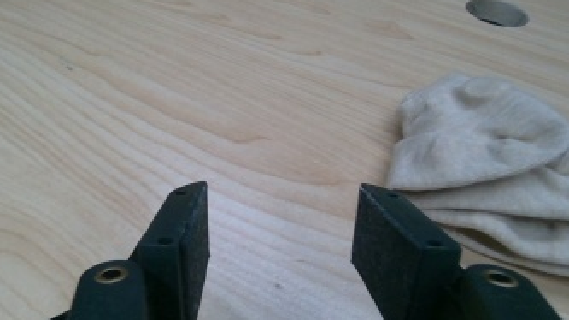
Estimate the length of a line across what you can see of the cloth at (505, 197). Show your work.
Actual span: about 7.2 cm
Endpoints: (491, 256), (531, 96)
Span in pixels = sqrt((531 - 491)^2 + (256 - 96)^2) = 165 px
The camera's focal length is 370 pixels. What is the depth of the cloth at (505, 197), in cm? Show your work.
Depth = focal length * actual span / span in pixels = 370 * 7.2 / 165 = 16.1 cm
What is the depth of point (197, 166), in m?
0.190
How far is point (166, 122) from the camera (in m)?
0.210
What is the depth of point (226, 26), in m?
0.278
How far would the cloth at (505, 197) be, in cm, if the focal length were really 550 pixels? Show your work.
Depth = focal length * actual span / span in pixels = 550 * 7.2 / 165 = 24.0 cm
